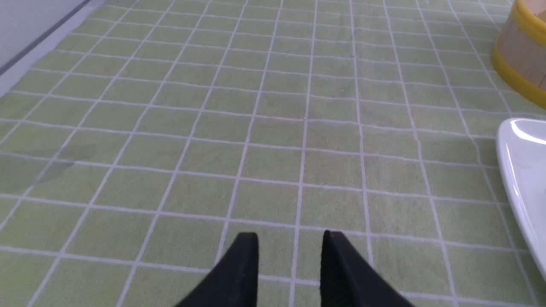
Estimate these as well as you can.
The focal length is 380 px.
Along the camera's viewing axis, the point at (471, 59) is 44.1 centimeters out.
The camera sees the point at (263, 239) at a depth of 25.2 centimeters.
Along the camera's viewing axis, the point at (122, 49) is 42.8 centimeters out.
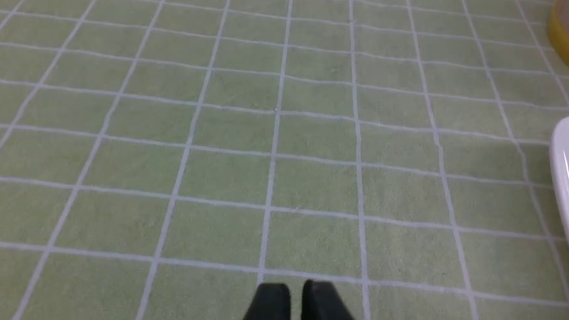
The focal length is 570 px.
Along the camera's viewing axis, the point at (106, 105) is 33.6 centimeters out.
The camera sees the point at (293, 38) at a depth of 41.3 centimeters.
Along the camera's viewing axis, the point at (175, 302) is 24.2 centimeters out.
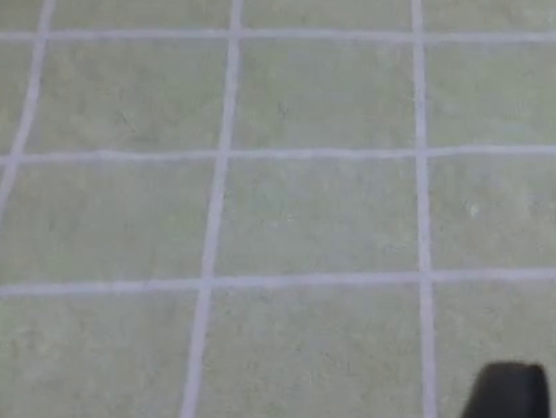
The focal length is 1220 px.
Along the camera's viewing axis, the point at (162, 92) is 32.2 centimeters out.
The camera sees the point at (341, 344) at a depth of 26.4 centimeters.
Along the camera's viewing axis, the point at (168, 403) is 25.8 centimeters out.
